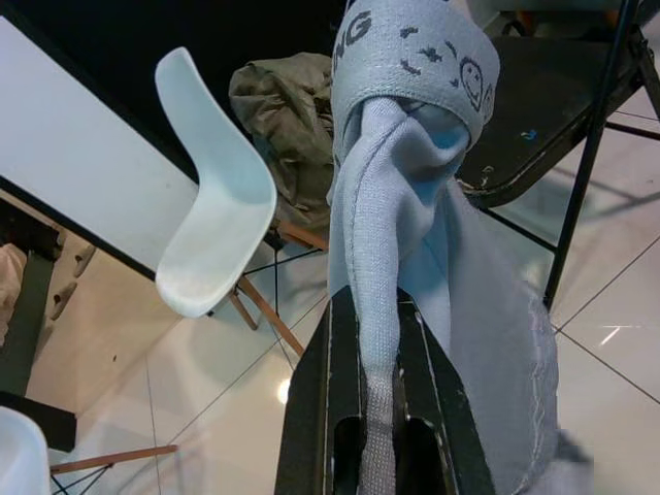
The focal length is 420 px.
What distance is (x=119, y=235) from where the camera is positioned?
1.20m

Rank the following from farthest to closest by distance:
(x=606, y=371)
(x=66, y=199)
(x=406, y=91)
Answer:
(x=66, y=199) > (x=606, y=371) > (x=406, y=91)

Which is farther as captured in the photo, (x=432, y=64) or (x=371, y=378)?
(x=432, y=64)

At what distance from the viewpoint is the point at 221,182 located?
43.08 inches

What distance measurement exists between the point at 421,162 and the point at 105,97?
115.7cm

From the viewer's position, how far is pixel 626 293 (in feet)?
2.76

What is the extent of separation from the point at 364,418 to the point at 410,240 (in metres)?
0.05

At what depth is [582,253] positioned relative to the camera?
3.042ft

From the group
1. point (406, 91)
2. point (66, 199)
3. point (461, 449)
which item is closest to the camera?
point (461, 449)

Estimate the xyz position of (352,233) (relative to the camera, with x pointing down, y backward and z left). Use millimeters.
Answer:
(-3, -86, -4)

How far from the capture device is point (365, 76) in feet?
0.40

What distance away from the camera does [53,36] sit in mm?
948

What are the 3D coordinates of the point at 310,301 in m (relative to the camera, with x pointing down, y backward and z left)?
(0.166, -1.246, 0.068)

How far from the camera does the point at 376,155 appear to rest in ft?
0.30

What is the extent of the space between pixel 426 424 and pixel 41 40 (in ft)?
3.94

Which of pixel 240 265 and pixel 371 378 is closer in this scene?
pixel 371 378

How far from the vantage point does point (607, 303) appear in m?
0.85

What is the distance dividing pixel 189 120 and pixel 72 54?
321 mm

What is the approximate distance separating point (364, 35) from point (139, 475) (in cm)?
141.3

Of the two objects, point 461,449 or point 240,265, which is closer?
point 461,449

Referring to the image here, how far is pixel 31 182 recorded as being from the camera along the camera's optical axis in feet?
3.43

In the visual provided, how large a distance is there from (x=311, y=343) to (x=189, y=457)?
1.26 meters

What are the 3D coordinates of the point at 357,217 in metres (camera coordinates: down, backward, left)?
(-0.006, -0.087, -0.005)
